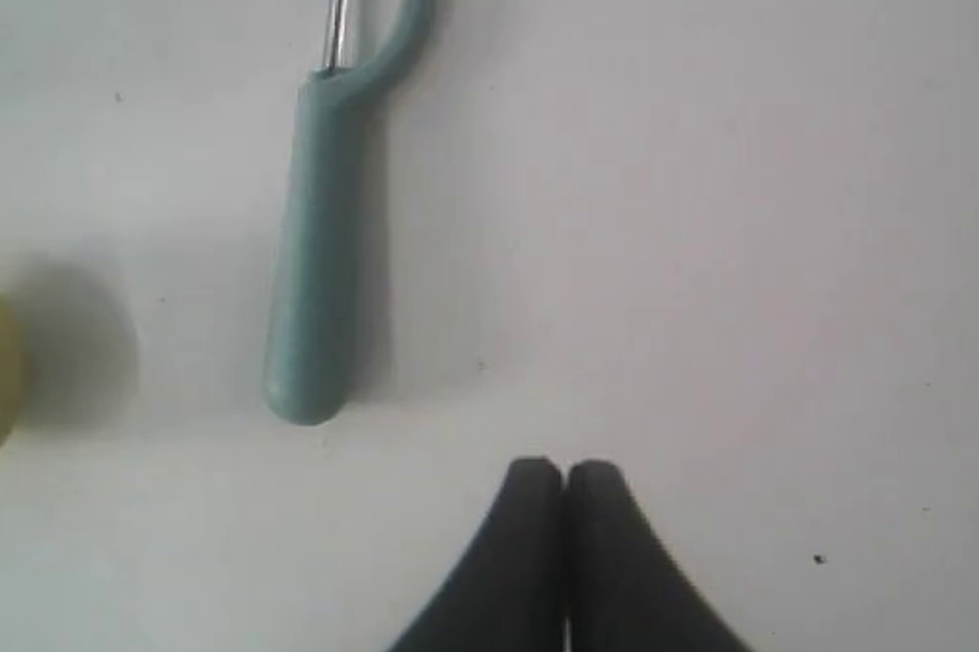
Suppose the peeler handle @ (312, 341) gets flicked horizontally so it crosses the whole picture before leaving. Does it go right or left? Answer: right
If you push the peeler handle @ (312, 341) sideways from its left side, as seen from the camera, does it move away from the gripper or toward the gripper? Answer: toward the gripper
